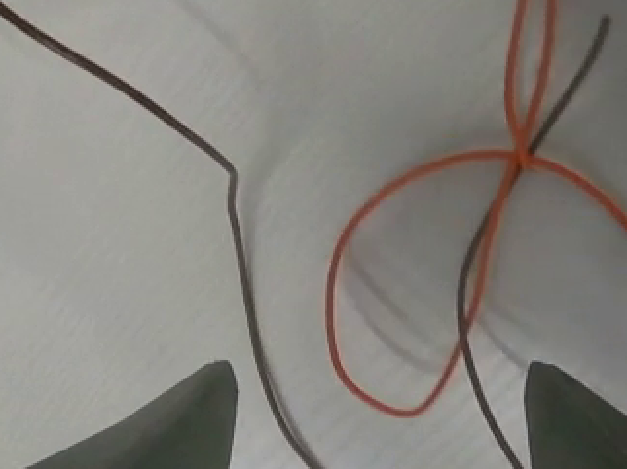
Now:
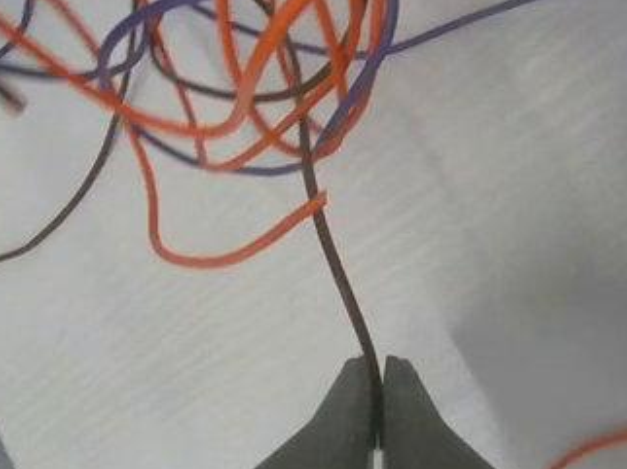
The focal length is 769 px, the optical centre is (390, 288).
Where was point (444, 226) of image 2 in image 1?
[182, 32]
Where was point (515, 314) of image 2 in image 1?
[267, 98]
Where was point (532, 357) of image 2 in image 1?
[293, 133]
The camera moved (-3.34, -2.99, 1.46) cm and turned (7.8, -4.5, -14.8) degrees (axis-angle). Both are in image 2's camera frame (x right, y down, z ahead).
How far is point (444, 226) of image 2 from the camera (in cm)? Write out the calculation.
Same point in image 1: (182, 32)
Lens distortion: small
Corrected for the turn = (182, 32) rotated by (-7.8, 4.5, 14.8) degrees = (307, 112)
Parallax in x = 307 - 444 = -137 px
Pixels from centre = 307 - 390 = -83 px
Depth = (focal length * move right - pixels from centre * move ahead) / parallax = (769 * (-3.34) - (-83) * 1.46) / (-137) = (-2568.46 - (-121.18)) / (-137) = -2447.28 / (-137) = 17.9 cm
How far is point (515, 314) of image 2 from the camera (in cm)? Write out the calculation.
Same point in image 1: (267, 98)
Lens distortion: small
Corrected for the turn = (267, 98) rotated by (-7.8, 4.5, 14.8) degrees = (368, 190)
Parallax in x = 368 - 515 = -147 px
Pixels from centre = 368 - 390 = -22 px
Depth = (focal length * move right - pixels from centre * move ahead) / parallax = (769 * (-3.34) - (-22) * 1.46) / (-147) = (-2568.46 - (-32.12)) / (-147) = -2536.34 / (-147) = 17.3 cm
